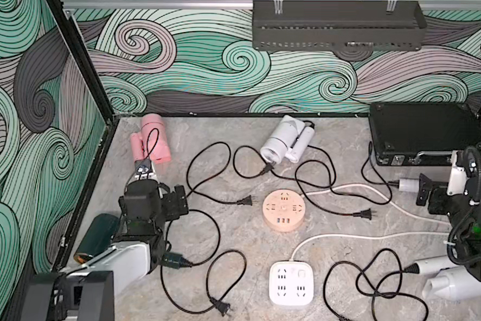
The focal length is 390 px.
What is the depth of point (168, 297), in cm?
85.6
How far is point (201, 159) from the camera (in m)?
1.128
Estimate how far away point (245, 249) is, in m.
0.953
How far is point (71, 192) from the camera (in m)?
1.068
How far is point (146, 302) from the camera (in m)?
0.872
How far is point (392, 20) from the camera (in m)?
0.964
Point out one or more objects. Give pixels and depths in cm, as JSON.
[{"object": "black cord of green dryer", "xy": [221, 307], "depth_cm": 84.6}, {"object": "black cord of white dryer", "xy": [361, 213], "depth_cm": 99.4}, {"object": "white folded hair dryer", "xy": [292, 139], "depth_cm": 112.7}, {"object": "pink round power strip", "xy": [283, 210], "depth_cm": 98.6}, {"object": "black cord", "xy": [414, 269], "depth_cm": 88.7}, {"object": "white square power strip", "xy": [292, 283], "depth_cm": 86.8}]
